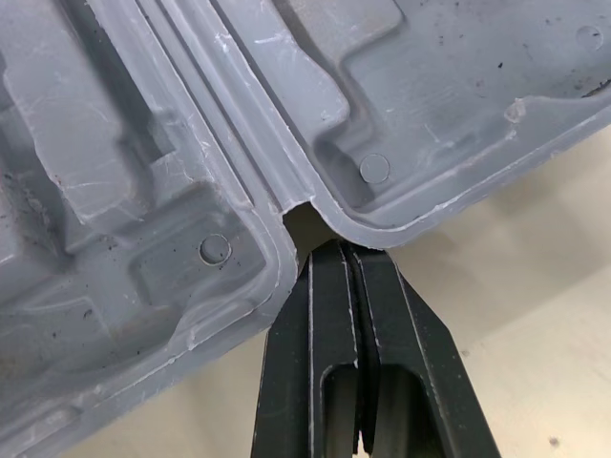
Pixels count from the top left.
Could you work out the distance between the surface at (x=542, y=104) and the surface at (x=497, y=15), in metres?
0.040
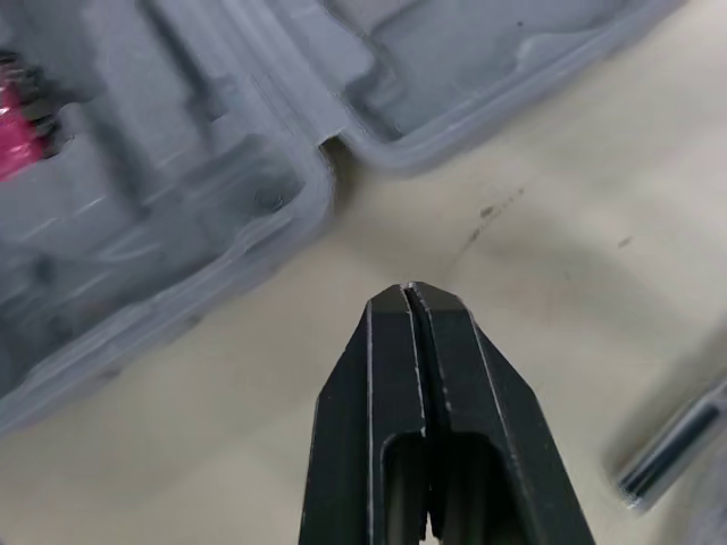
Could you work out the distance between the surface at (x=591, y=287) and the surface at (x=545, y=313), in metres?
0.015
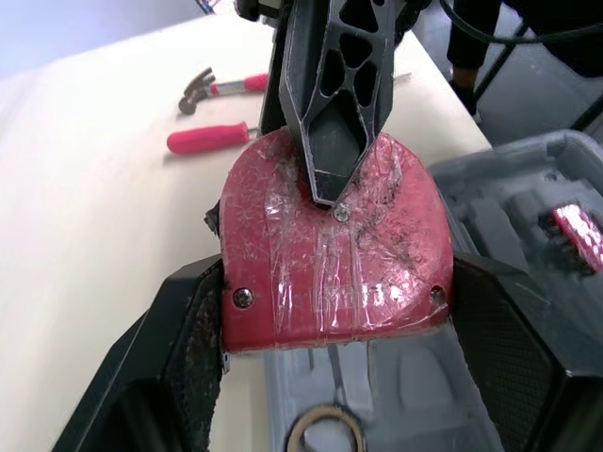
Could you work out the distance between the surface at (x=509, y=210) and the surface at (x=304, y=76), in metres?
0.203
